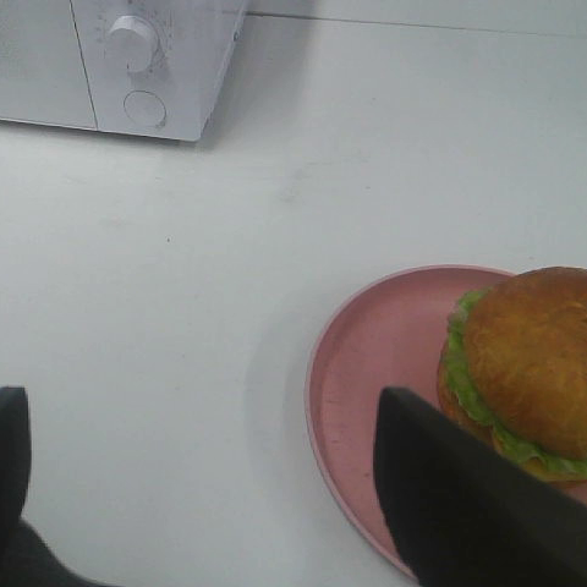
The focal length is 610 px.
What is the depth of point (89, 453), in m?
0.364
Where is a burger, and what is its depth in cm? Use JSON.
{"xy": [517, 357], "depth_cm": 29.3}
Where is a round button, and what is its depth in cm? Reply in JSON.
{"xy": [132, 39], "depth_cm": 44.0}
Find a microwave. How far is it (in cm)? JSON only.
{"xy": [110, 66], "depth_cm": 48.2}
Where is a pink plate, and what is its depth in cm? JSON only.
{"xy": [382, 341], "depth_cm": 40.1}
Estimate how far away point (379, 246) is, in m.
0.459
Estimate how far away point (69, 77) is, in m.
0.499
